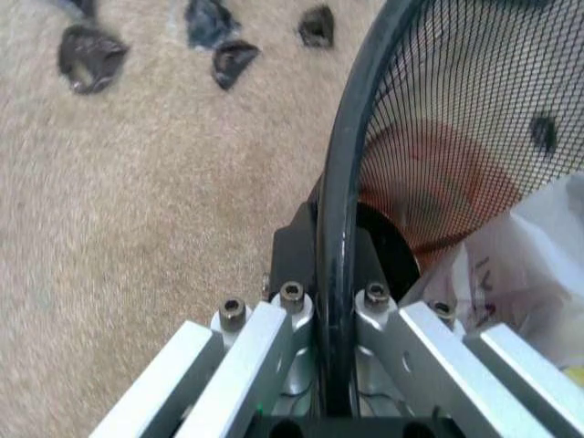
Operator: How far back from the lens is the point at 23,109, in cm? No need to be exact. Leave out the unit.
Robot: 33
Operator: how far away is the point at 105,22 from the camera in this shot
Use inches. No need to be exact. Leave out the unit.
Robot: 14
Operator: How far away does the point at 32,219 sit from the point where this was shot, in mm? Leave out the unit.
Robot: 325
